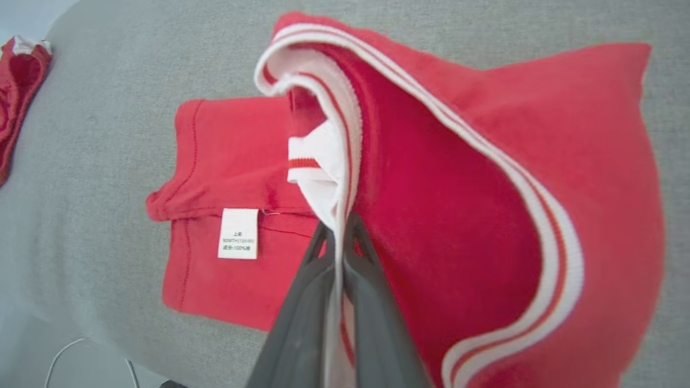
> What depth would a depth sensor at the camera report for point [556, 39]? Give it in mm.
159
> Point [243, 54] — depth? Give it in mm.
238
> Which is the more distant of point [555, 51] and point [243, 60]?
point [243, 60]
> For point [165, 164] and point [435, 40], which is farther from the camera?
point [165, 164]
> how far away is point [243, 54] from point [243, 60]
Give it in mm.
7
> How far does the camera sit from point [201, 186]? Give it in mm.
196
